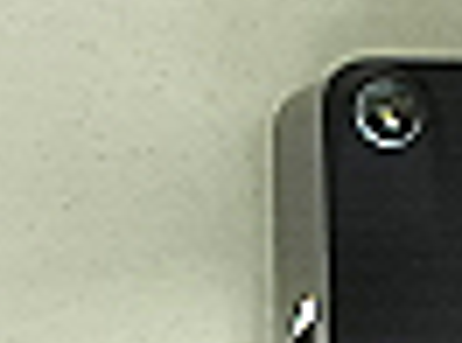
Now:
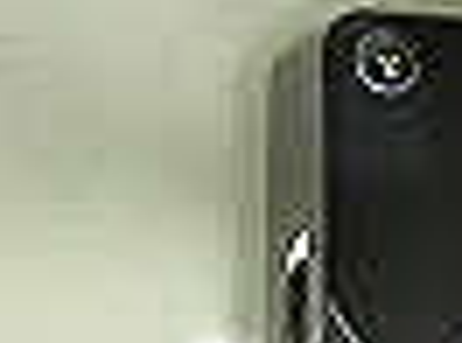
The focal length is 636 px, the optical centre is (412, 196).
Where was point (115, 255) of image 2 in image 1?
[134, 302]
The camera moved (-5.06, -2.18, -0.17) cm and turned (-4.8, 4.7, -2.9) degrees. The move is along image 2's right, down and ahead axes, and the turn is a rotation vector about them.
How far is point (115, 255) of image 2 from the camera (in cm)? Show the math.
In image 1: (134, 302)
Lens distortion: small
With the camera's turn undone = (134, 302) rotated by (4.8, -4.7, 2.9) degrees = (69, 235)
Parallax in x = 69 - 115 = -46 px
Pixels from centre = 69 - 412 = -343 px
Depth = (focal length × move right - pixels from centre × move ahead) / parallax = (636 × (-5.06) - (-343) × (-0.17)) / (-46) = (-3218.16 - 58.31) / (-46) = -3276.47 / (-46) = 71.2 cm
